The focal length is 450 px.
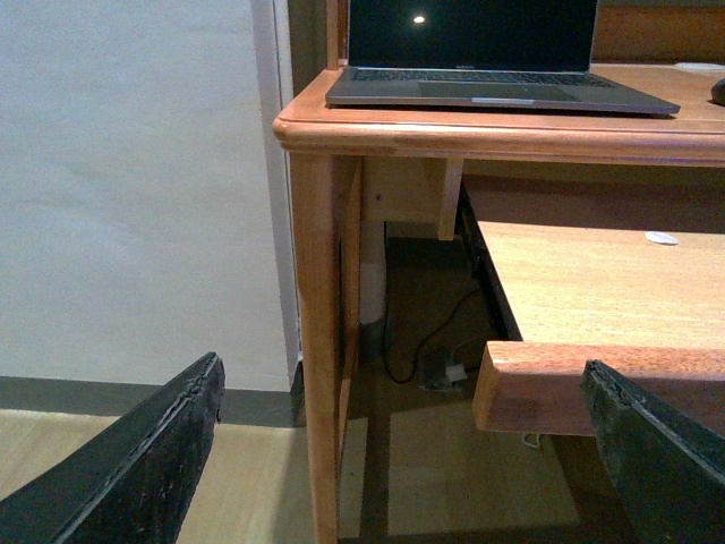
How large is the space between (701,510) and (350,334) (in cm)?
101.0

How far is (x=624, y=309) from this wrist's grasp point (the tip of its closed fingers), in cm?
23.3

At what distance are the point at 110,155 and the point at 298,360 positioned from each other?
1.658 feet

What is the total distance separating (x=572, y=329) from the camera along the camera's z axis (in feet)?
0.85

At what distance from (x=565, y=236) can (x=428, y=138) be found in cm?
13.6

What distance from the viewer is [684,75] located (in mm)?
606

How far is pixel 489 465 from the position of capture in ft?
3.01

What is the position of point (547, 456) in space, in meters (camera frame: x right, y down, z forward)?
(0.387, 0.371, 0.936)

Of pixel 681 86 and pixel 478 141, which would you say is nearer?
pixel 478 141

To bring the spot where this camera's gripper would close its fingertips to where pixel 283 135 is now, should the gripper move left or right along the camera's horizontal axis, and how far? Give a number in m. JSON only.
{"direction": "left", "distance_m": 0.069}

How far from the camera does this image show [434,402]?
1055 mm

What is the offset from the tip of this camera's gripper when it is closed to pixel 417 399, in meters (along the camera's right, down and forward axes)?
(0.122, 0.264, 0.962)

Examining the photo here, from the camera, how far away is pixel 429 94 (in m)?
0.39

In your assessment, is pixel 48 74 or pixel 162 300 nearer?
pixel 48 74

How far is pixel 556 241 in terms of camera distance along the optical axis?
35.3cm

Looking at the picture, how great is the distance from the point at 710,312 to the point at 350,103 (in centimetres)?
30.1

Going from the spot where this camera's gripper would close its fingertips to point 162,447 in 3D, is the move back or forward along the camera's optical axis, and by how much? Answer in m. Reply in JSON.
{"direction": "back", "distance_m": 0.027}

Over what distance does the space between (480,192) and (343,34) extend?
30.9 cm

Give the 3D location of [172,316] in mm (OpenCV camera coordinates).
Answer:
(-348, 71, 829)

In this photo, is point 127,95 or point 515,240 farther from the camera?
point 127,95

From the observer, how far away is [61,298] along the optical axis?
814 millimetres

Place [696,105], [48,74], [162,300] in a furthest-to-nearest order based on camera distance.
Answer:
1. [162,300]
2. [48,74]
3. [696,105]

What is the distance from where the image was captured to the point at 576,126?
352mm

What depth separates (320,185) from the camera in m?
0.38

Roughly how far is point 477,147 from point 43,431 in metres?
1.07

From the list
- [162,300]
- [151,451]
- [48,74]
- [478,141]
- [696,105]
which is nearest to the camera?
[151,451]

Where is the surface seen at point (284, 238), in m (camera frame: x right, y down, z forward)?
(-0.129, -0.067, 0.759)
